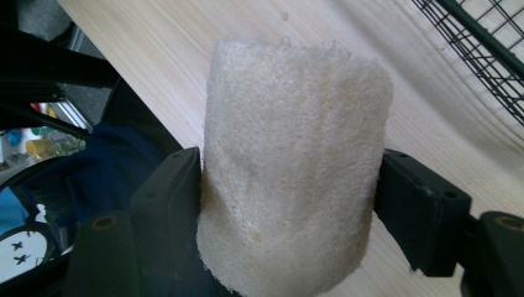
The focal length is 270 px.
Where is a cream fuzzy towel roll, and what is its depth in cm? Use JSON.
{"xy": [299, 99], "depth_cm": 6.7}
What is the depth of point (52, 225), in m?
0.32
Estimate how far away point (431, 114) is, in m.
0.17
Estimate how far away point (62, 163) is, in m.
0.39
